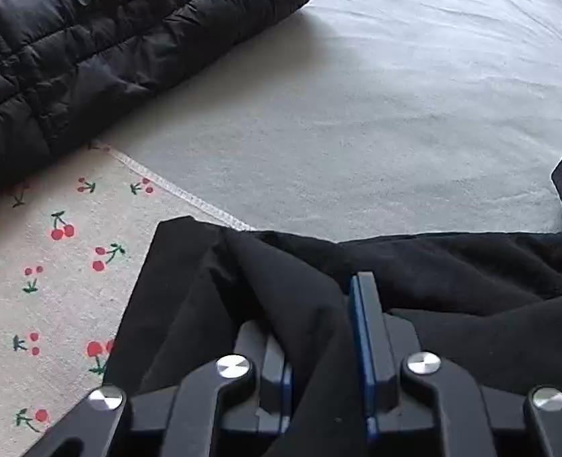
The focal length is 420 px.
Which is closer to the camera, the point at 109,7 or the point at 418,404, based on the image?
the point at 418,404

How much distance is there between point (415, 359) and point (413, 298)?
0.302 feet

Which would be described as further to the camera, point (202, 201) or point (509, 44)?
point (509, 44)

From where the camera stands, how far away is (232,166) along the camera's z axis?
23.0 cm

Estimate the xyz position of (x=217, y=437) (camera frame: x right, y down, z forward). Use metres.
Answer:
(-0.012, 0.037, 0.066)

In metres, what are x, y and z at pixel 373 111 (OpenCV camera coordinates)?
(0.067, -0.085, 0.288)

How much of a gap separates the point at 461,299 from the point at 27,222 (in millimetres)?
207

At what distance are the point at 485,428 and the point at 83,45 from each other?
26.7 centimetres

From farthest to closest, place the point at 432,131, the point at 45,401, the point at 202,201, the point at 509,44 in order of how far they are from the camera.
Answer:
1. the point at 509,44
2. the point at 432,131
3. the point at 202,201
4. the point at 45,401

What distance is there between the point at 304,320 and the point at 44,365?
0.114 meters

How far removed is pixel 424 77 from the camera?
1.103ft

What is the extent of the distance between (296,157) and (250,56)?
0.113 m

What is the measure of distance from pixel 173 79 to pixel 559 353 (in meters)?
0.271

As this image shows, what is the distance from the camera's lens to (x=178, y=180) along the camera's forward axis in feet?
0.706

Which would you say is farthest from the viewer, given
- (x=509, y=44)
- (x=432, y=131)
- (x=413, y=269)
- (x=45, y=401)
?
(x=509, y=44)

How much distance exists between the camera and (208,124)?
24.8cm

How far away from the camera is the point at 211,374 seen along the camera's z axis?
0.082 meters

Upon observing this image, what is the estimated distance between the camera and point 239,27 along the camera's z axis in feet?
0.963

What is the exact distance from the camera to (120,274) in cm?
17.4

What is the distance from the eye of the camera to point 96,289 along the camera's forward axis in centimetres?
16.7

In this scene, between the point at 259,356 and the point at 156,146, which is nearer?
the point at 259,356

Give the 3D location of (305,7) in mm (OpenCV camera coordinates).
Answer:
(22, -223, 379)

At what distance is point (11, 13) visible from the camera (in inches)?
7.50
